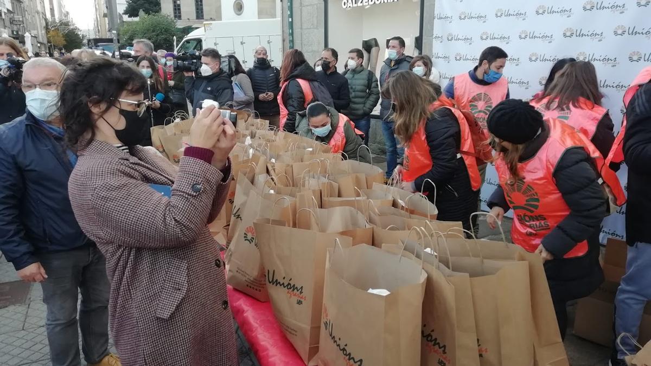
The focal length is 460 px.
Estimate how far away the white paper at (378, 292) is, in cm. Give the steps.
Endpoints: (367, 291), (390, 292)
True size: about 6.9 cm
Size in the image = sqrt((390 - 367)^2 + (292 - 291)^2) = 23 px
Distance = focal length * true size / size in the image = 460 * 6.9 / 23 = 138.0 cm
